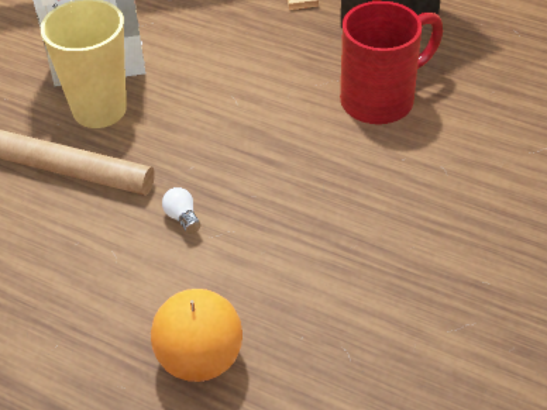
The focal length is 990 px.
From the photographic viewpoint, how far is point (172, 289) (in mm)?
766

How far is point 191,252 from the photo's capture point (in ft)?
2.590

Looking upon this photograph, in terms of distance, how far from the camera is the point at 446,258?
78.0cm

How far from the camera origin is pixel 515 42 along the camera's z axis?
0.948m

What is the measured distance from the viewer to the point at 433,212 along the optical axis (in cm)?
81.2

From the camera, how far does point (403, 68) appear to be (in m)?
0.836

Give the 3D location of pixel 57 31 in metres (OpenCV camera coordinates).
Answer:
(-0.189, -0.151, 0.849)

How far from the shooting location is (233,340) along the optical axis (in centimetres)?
68.5

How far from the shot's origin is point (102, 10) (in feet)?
2.790

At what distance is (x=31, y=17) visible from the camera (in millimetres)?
993
